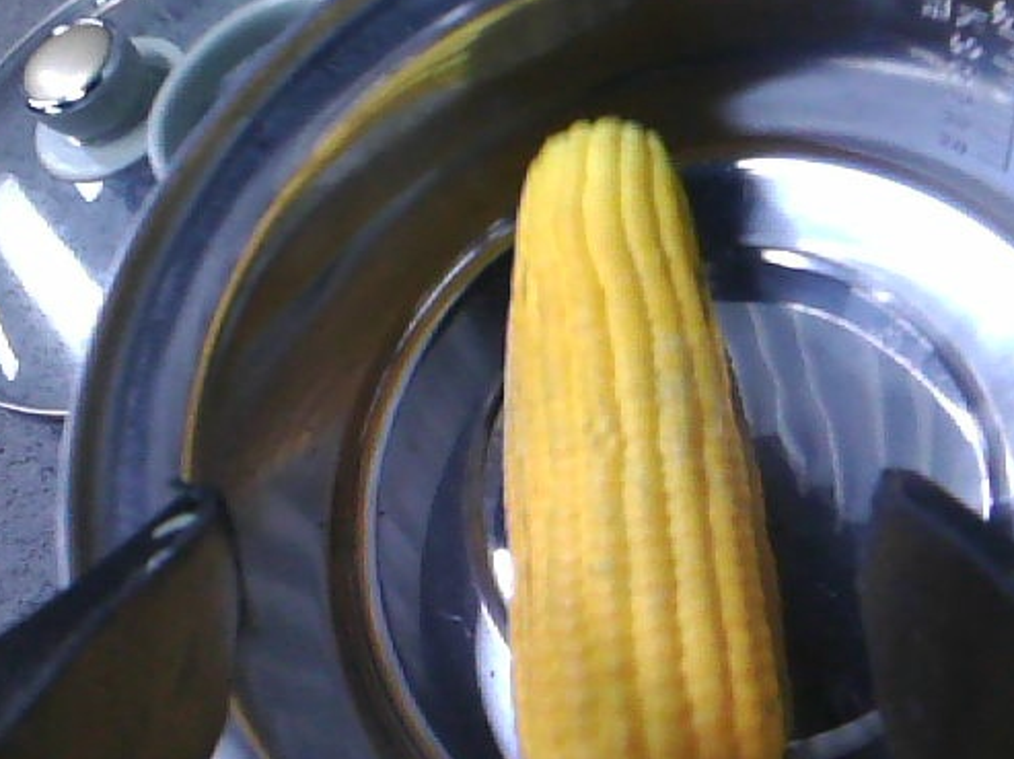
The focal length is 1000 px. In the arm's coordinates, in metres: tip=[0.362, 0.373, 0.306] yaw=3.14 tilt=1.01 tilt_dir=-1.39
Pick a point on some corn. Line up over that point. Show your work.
Corn: pixel (644, 609)
Going straight down, the gripper lands at: (679, 711)
Error right in the image ≈ -0.004 m
Error up in the image ≈ 0.017 m
Image right, in the arm's axes = (cos(yaw), sin(yaw)) = (cos(3.14), sin(3.14)) = (-1.000, 0.002)
Image up, in the arm's axes = (-sin(yaw), cos(yaw)) = (-0.002, -1.000)
Move = error right * image right + error up * image up = -0.004 * (-1.000, 0.002) + 0.017 * (-0.002, -1.000) = (0.004, -0.017) m
Target = tip + move = (0.362, 0.373) + (0.004, -0.017) = (0.366, 0.356) m
Length of the move = sqrt(0.004^2 + (-0.017)^2) = 0.017 m
Lined up to begin with (within 0.02 m)? 0.017 < 0.02, so yes
